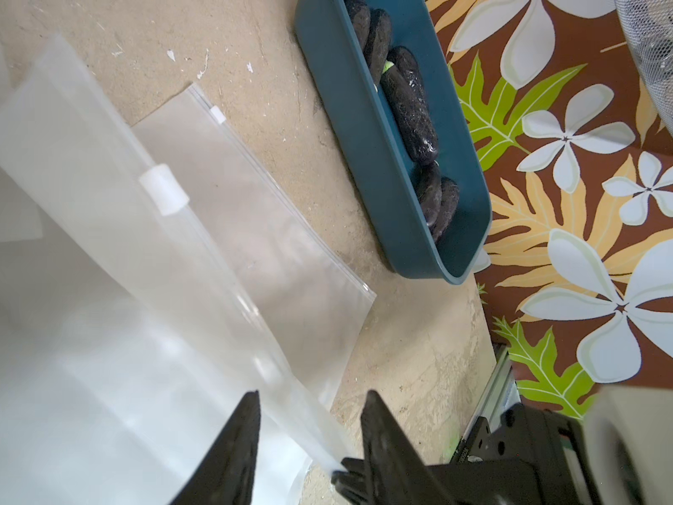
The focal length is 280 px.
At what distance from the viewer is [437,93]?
44.1cm

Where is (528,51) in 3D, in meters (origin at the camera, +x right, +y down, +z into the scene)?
(0.326, -0.324, 0.508)

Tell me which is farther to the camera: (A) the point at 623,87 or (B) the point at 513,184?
(B) the point at 513,184

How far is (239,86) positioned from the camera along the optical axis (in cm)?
23.8

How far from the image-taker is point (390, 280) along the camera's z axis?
36.1 centimetres

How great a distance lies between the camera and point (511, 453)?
14.2cm

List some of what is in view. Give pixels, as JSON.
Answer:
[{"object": "lifted zip-top bag", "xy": [131, 262]}]

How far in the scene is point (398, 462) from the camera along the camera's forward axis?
0.067 metres

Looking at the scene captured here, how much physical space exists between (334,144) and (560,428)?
286 millimetres

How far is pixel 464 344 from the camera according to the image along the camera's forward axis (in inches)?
19.20

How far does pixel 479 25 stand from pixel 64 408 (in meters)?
0.742

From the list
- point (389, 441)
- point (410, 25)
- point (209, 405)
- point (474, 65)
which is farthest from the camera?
point (474, 65)

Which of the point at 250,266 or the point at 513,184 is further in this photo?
the point at 513,184

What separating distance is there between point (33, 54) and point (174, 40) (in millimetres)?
90

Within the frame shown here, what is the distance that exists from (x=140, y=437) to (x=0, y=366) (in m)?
0.073

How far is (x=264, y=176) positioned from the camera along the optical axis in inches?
9.48

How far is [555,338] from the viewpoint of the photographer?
57.4 cm

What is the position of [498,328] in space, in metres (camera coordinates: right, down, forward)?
(0.344, 0.152, 0.639)
